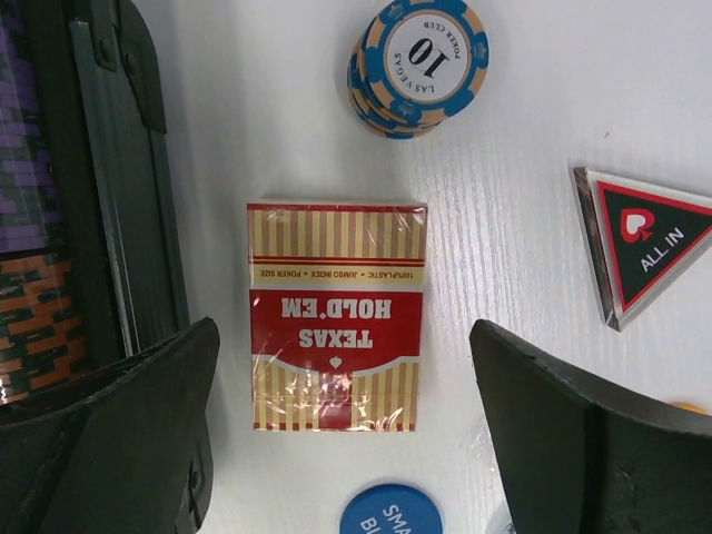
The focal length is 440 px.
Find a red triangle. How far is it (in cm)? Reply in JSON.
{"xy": [651, 239], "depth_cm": 17.5}
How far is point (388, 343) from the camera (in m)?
0.166
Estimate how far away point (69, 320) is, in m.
0.127
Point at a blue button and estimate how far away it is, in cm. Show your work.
Position in the image: (389, 514)
Edges: (346, 508), (436, 508)
Apparent size = 436 − 346 = 90 px
True size ≈ 4.2 cm
Distance = focal length × true size ÷ apparent size = 440 × 4.2 ÷ 90 = 20.5 cm
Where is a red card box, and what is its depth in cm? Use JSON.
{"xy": [336, 314], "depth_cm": 16.3}
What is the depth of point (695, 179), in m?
0.176
